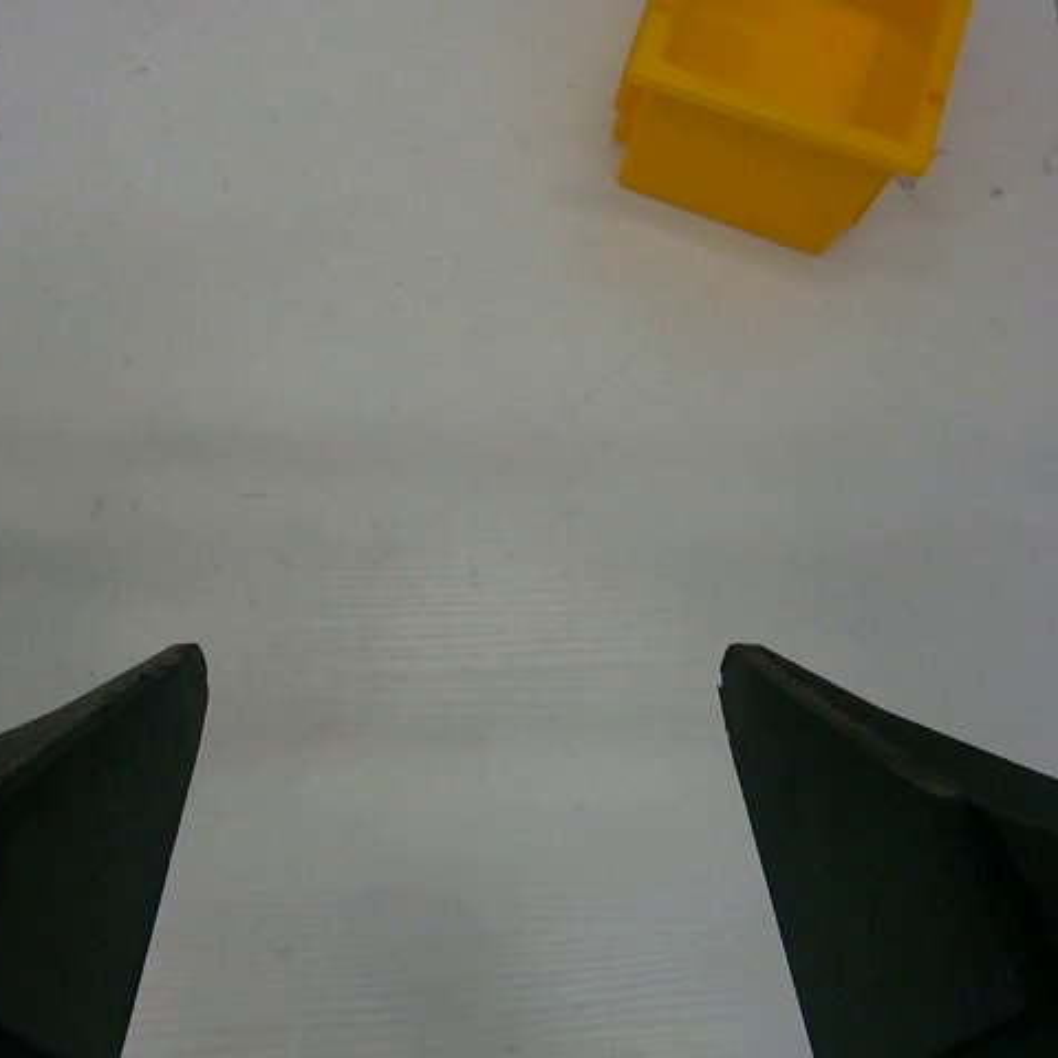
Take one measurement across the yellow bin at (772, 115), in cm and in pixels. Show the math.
Physical span ≈ 13.1 cm
Edge pixels: (618, 125), (937, 125)
Apparent span = 937 - 618 = 319 px
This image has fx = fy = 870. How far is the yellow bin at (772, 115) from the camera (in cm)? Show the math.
Distance from the camera = focal length · physical span / apparent span = 870 · 13.1 / 319 = 35.7 cm
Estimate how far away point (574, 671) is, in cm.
34.2
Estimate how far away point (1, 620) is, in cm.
33.4
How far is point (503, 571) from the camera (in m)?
0.350
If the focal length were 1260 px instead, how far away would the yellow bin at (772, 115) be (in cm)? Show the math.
Distance from the camera = focal length · physical span / apparent span = 1260 · 13.1 / 319 = 51.7 cm
